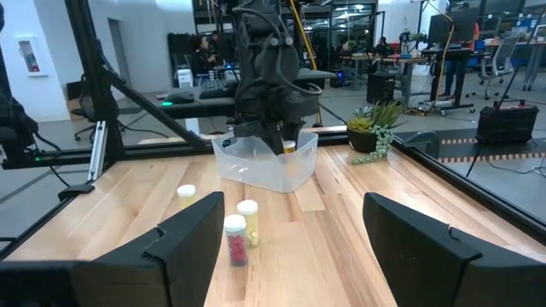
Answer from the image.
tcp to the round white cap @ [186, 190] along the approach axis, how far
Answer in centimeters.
28.0 centimeters

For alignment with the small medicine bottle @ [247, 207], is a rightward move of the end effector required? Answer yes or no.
No

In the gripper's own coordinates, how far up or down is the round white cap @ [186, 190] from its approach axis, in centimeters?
Down: 14.2 centimeters

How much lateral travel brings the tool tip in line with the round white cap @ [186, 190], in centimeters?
Left: 13.9 centimeters

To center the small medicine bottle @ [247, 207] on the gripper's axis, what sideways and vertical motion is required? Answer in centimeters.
Left: 4.2 centimeters and down: 14.0 centimeters

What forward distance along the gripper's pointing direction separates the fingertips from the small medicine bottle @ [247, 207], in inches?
9.0 inches

